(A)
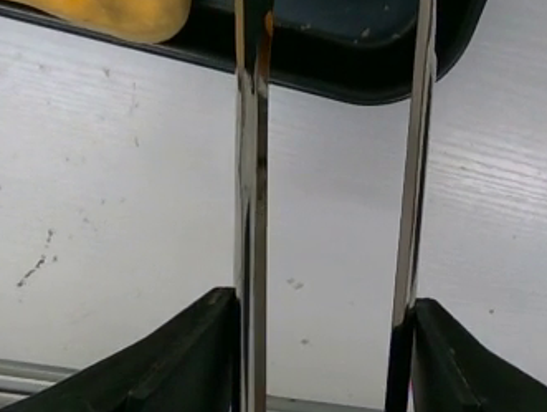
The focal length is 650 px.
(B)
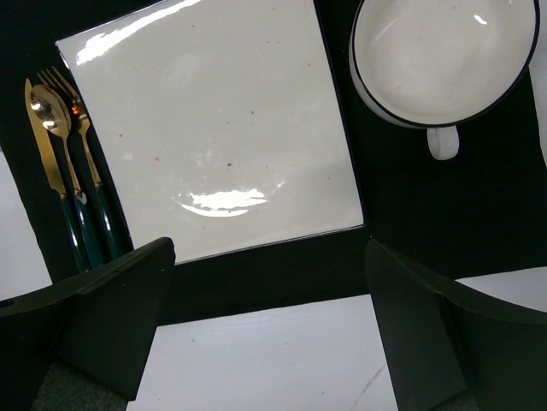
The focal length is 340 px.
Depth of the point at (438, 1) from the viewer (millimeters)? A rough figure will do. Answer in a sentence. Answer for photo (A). The camera's distance to the point at (438, 1) comes out to 246 mm.
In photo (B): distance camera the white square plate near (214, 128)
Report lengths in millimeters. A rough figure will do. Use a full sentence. Looking through the camera, the white square plate near (214, 128) is about 285 mm away.
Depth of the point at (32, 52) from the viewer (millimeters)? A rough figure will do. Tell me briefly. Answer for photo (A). The depth of the point at (32, 52) is 269 mm.
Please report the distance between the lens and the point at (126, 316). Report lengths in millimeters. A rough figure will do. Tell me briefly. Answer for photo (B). The point at (126, 316) sits 107 mm from the camera.
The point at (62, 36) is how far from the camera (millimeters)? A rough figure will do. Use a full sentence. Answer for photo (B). The distance between the lens and the point at (62, 36) is 295 mm.
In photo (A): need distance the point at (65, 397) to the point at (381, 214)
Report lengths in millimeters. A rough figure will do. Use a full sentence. The segment joining the point at (65, 397) and the point at (381, 214) has a length of 233 mm.
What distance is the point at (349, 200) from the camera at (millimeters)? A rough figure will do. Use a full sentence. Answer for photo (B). The range from the camera to the point at (349, 200) is 266 mm.
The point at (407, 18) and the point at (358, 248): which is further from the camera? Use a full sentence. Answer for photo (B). Of the point at (407, 18) and the point at (358, 248), the one farther from the camera is the point at (358, 248).
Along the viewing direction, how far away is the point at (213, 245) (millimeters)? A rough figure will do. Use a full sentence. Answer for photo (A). Measured from the camera, the point at (213, 245) is 317 mm away.
